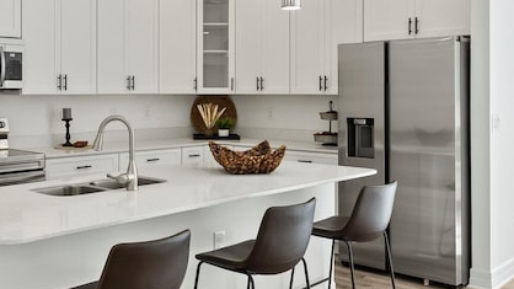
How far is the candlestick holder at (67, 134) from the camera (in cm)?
524.0
